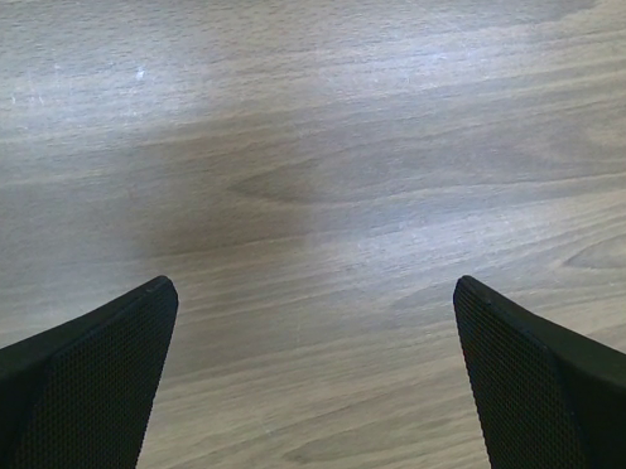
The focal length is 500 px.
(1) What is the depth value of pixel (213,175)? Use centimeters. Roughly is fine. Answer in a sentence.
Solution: The distance from the camera to pixel (213,175) comes out to 21 centimeters.
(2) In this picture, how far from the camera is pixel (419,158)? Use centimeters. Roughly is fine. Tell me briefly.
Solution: The camera is separated from pixel (419,158) by 23 centimeters.
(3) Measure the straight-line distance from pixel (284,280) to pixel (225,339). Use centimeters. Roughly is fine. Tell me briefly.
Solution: The estimated distance from pixel (225,339) to pixel (284,280) is 4 centimeters.
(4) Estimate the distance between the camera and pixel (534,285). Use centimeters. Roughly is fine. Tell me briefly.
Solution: The depth of pixel (534,285) is 26 centimeters.
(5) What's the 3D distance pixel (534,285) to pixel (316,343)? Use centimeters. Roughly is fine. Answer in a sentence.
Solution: The vector from pixel (534,285) to pixel (316,343) has a length of 12 centimeters.
